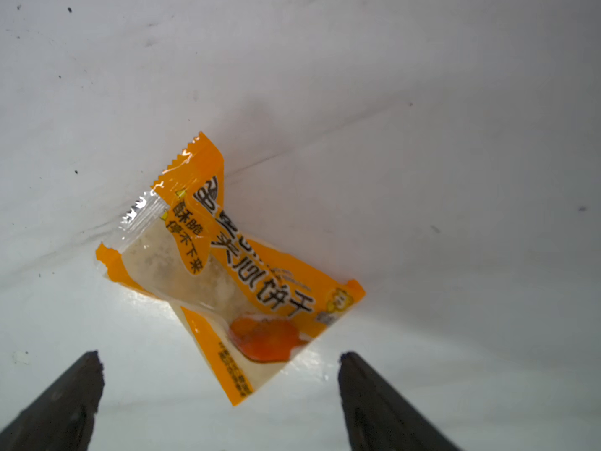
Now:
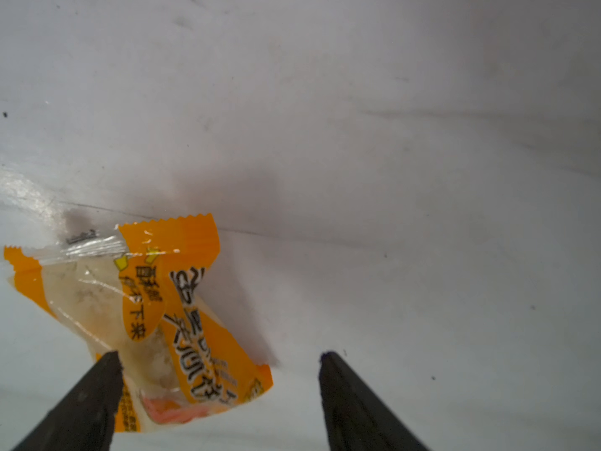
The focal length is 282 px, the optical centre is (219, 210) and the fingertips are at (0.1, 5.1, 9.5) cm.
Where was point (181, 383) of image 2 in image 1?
[246, 294]
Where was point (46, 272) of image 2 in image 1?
[124, 255]
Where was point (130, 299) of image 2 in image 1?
[183, 243]
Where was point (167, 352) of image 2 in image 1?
[225, 273]
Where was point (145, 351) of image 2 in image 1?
[208, 281]
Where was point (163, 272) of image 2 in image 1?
[189, 198]
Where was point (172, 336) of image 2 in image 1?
[224, 258]
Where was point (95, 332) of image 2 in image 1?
[167, 287]
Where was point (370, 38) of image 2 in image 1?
out of view
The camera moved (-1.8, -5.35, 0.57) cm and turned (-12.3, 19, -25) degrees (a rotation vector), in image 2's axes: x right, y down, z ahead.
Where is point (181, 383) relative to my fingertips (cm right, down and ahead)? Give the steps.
Match in image 1: (246, 294)
Lens distortion: small
With the camera's turn undone = (246, 294) rotated by (12.3, -19, 25) degrees = (129, 218)
Shift in y = 218 - 383 = -165 px
Pixels from centre = 218 - 210 = 8 px
Depth = (focal length · move down - pixels from centre · move ahead) / shift = (282 · (-5.35) - 8 · 0.57) / (-165) = (-1508.7 - 4.56) / (-165) = -1513.26 / (-165) = 9.2 cm
Right of the camera ≈ -1.2 cm
Down from the camera ≈ 5.2 cm
From the fingertips = (right, down, depth) - fingertips = (-1.2, 5.2, 9.2) - (0.1, 5.1, 9.5) = (-1.3, 0.1, -0.3) cm
Between the fingers? yes
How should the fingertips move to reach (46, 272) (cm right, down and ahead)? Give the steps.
Match in image 1: (124, 255)
Lens distortion: small
With the camera's turn undone = (124, 255) rotated by (12.3, -19, 25) degrees = (5, 122)
Shift in y = 122 - 272 = -150 px
Pixels from centre = 122 - 210 = -88 px
Depth = (focal length · move down - pixels from centre · move ahead) / shift = (282 · (-5.35) - (-88) · 0.57) / (-150) = (-1508.7 - (-50.16)) / (-150) = -1458.54 / (-150) = 9.7 cm
Right of the camera ≈ -5.9 cm
Down from the camera ≈ 2.0 cm
From the fingertips = (right, down, depth) - fingertips = (-5.9, 2.0, 9.7) - (0.1, 5.1, 9.5) = (-6.0, -3.1, 0.2) cm
Between the fingers? no
